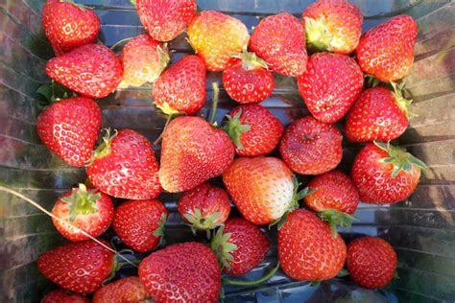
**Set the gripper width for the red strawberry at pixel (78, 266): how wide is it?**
1 inch.

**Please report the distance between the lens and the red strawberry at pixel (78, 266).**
14 inches.

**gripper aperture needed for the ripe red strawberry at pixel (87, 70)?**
1 inch.

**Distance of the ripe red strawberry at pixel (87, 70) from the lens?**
14 inches.

